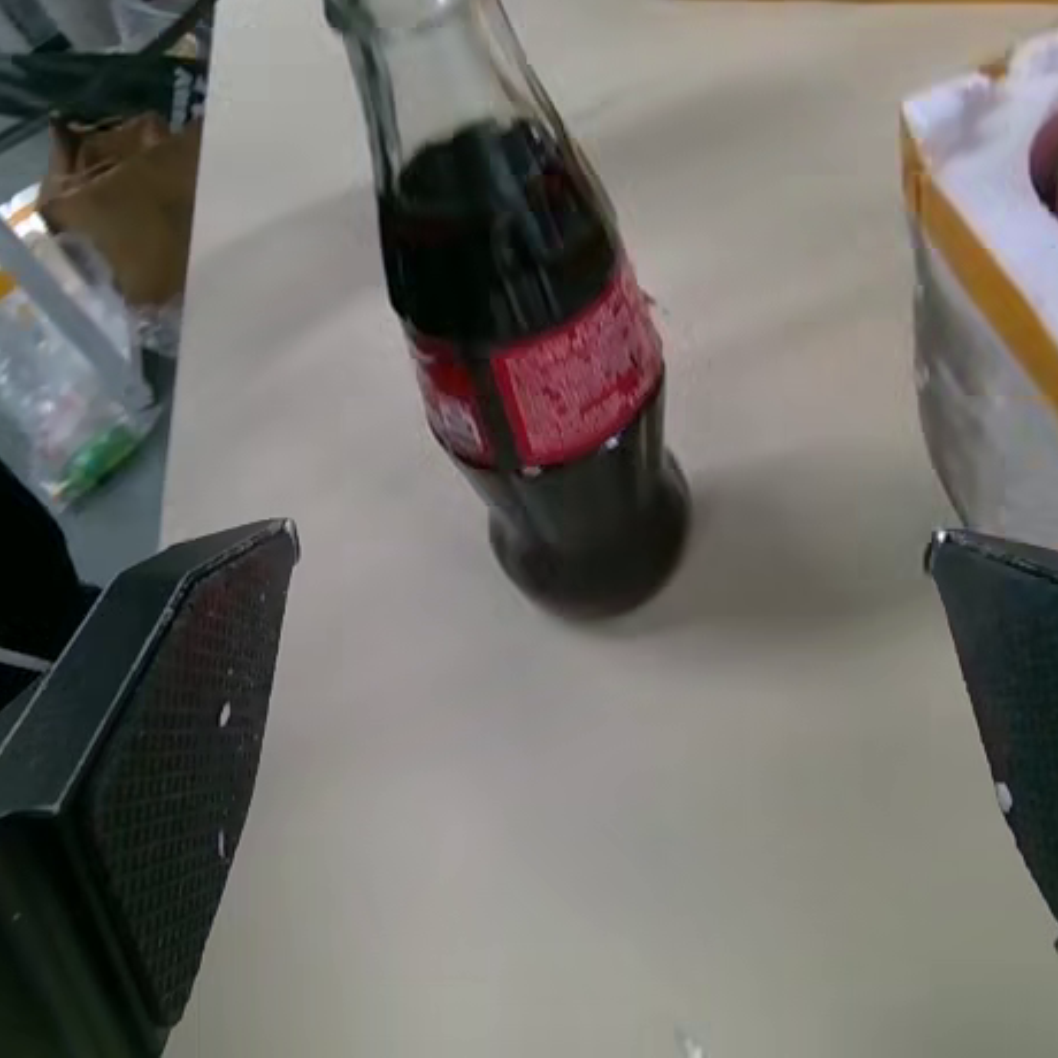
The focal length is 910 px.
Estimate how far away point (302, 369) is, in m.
0.354
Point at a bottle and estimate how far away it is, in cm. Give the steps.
Location: (518, 297)
Edge pixels: (394, 305), (616, 236)
Span in the image = sqrt((616 - 394)^2 + (305 - 236)^2) = 232 px
True span ≈ 4.6 cm
Distance from the camera = focal length * true span / span in the image = 910 * 4.6 / 232 = 18.0 cm
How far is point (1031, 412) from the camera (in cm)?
16.5
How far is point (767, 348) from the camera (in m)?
0.281
